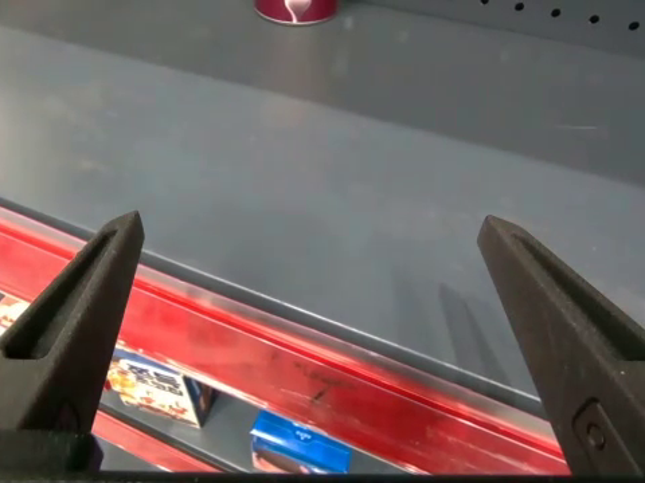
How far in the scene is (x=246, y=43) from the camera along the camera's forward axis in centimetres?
27.2

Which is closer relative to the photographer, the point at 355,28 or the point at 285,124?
the point at 285,124

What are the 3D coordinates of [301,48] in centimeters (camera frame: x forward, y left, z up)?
(27.3, 1.3, 12.0)

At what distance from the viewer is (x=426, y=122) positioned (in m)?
0.233

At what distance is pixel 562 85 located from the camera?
266 mm

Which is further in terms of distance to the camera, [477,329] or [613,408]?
[477,329]

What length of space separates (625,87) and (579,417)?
25.2 cm

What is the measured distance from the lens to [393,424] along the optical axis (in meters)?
0.160

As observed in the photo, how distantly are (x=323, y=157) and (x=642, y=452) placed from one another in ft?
0.541

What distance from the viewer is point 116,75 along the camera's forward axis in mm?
242

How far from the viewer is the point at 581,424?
8.5 centimetres

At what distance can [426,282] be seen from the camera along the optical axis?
0.559 ft

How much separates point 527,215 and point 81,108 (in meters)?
0.224

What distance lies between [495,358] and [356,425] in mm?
55

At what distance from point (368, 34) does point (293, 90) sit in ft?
0.261

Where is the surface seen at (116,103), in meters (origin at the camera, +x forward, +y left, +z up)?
(0.226, 0.110, 0.074)

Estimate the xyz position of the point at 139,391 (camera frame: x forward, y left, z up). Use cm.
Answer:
(43.9, 18.9, -15.5)

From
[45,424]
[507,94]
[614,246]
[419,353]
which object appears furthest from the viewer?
[507,94]

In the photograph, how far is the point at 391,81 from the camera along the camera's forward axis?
0.257 metres

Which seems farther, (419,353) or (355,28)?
(355,28)

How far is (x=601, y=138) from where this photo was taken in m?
0.236

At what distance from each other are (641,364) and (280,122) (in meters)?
0.184

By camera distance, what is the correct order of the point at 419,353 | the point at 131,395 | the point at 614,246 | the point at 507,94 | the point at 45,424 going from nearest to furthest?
the point at 45,424 < the point at 419,353 < the point at 614,246 < the point at 507,94 < the point at 131,395
